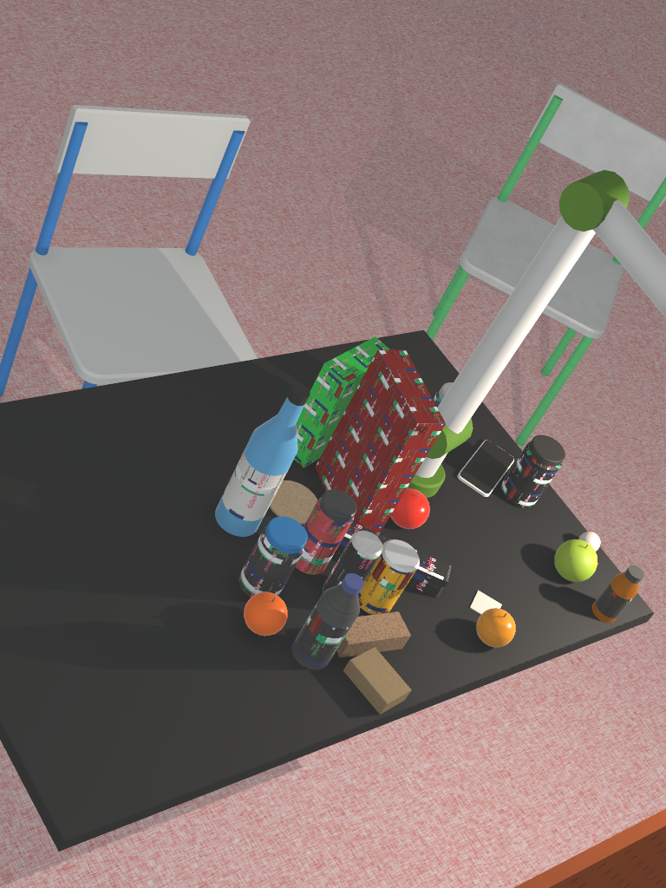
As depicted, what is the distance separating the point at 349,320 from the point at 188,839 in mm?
1861

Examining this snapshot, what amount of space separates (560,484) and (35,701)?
242.8cm

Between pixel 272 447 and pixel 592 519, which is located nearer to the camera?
pixel 272 447

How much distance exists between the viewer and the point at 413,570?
2305 mm

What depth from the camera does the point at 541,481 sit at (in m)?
2.645

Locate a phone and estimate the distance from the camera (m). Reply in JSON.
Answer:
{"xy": [486, 468], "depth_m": 2.726}

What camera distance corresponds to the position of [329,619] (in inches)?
85.43

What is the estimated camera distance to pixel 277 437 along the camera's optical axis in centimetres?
225.1

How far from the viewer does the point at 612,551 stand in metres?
4.073

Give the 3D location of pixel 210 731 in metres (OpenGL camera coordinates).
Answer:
(-0.176, -0.411, -2.098)

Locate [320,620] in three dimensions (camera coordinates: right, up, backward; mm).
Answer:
(-19, -262, -2181)

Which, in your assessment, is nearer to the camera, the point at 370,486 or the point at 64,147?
the point at 370,486

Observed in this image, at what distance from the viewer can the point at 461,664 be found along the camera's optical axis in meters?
2.371

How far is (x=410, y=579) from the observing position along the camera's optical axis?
2.441m

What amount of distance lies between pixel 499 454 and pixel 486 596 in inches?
14.33

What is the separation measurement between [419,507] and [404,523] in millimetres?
37

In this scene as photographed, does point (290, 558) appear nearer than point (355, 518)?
Yes

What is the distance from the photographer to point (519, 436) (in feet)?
13.907
